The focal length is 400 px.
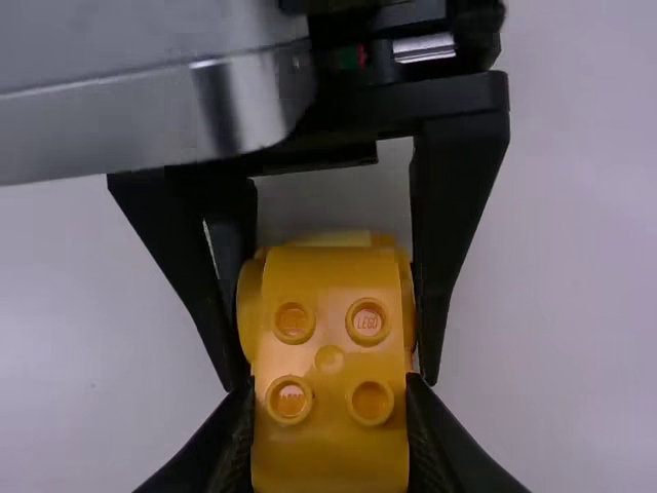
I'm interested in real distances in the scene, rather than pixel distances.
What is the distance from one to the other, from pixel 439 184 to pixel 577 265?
9.8 centimetres

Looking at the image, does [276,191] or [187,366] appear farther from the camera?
[276,191]

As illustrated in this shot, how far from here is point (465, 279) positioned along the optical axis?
0.157m

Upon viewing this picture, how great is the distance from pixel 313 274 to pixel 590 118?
0.557 feet

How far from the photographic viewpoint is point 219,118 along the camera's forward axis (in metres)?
0.039

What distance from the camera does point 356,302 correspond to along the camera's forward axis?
9.0 centimetres

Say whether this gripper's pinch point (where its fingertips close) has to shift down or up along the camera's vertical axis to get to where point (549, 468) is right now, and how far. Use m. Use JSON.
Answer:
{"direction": "down", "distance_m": 0.036}

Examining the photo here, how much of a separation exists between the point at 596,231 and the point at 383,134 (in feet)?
0.385

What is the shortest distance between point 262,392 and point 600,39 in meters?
0.241

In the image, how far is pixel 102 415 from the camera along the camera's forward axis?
0.145 meters

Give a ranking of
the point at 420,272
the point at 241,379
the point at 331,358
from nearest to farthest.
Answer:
the point at 331,358, the point at 420,272, the point at 241,379

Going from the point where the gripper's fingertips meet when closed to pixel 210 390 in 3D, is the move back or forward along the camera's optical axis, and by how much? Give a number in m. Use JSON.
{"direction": "forward", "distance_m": 0.052}

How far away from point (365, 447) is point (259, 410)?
23mm

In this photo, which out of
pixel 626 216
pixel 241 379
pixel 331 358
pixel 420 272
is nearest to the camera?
pixel 331 358

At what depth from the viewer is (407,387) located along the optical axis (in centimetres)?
8.5

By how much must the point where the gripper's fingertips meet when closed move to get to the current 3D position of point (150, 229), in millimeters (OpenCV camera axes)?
(-49, -41, 14)

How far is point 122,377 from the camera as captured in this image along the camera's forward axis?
0.493 ft

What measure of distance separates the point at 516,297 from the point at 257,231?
108 mm

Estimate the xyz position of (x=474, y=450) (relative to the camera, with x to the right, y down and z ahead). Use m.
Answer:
(0.022, 0.030, 0.061)

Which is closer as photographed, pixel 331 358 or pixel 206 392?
pixel 331 358

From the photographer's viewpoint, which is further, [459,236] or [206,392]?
[206,392]

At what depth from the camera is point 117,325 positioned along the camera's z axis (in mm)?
159

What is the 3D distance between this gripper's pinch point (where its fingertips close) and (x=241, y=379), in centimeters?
5.2

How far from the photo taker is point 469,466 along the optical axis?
0.185ft

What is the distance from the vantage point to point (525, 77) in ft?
0.653

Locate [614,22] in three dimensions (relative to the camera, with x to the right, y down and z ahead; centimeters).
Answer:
(15.1, -12.1, 21.1)

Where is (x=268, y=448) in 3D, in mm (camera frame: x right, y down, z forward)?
(-13, 40, 82)
